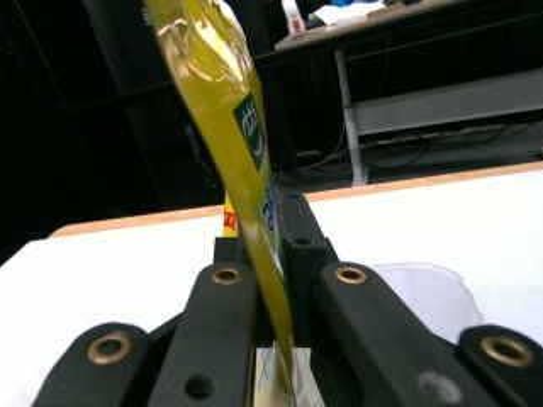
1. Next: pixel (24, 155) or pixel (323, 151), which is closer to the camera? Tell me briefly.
Looks like pixel (24, 155).
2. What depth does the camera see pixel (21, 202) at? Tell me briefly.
Estimated at 1.23 m.
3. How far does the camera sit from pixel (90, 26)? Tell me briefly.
The camera is 1.31 m from pixel (90, 26).
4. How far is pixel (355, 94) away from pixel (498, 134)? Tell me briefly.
Roughly 0.71 m.
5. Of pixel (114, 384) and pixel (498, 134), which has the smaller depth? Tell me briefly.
That would be pixel (114, 384).
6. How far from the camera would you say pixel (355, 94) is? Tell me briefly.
Depth: 1.71 m.
